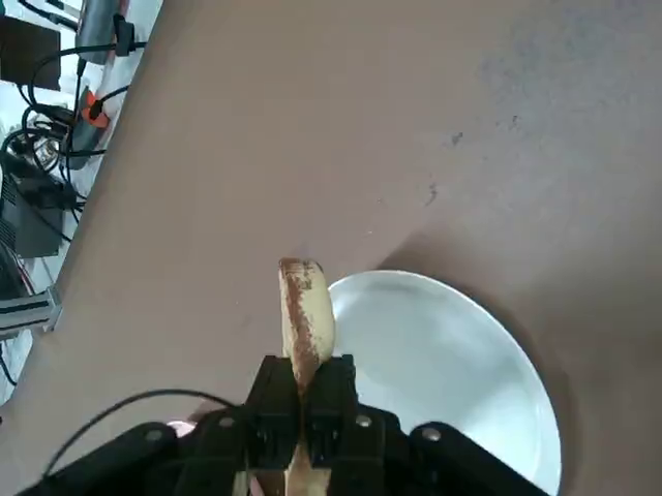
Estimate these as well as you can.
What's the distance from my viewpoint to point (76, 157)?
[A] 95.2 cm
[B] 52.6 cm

[B] 52.6 cm

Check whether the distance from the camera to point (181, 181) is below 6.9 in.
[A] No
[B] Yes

[A] No

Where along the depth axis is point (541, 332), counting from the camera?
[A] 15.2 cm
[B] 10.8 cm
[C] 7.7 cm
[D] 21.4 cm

[D] 21.4 cm

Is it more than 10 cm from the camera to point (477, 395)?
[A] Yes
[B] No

[A] Yes

